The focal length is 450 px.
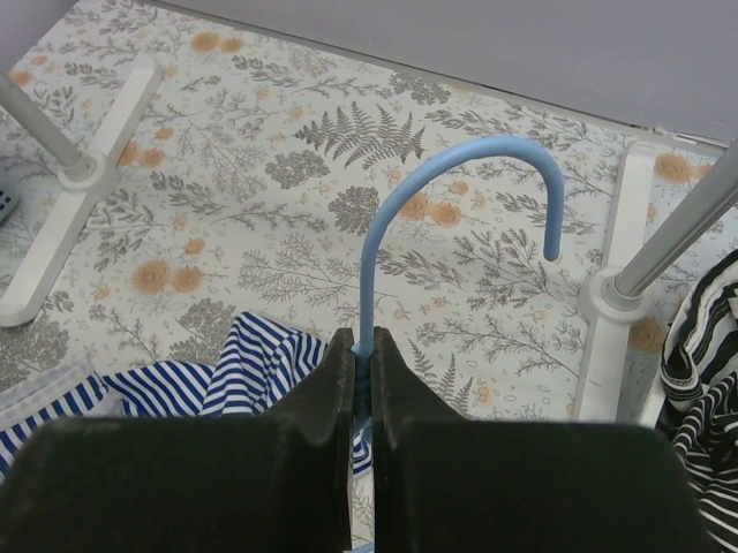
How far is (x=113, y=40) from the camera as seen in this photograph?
633 mm

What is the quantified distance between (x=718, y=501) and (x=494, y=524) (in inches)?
13.12

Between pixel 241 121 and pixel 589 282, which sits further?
pixel 241 121

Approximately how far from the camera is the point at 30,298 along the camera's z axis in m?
0.46

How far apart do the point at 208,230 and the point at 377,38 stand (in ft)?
1.08

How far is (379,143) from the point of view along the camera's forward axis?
0.53 metres

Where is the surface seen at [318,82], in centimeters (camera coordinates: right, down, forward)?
(-6.5, -25.5, 57.7)

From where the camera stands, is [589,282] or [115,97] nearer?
[589,282]

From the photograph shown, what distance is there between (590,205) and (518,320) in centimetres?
15.8

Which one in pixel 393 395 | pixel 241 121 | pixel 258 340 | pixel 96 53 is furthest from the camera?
pixel 96 53

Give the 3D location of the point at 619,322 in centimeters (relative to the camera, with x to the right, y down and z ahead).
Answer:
(22.5, 3.6, 40.4)

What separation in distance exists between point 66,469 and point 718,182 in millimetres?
323

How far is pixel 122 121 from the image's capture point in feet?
1.80

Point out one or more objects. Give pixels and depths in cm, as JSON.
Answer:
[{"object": "black-and-white striped garment", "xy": [703, 393], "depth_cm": 30.6}]

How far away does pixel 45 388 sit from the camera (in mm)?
328

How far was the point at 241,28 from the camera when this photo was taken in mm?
630

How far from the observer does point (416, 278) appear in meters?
0.46

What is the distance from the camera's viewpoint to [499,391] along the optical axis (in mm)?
410
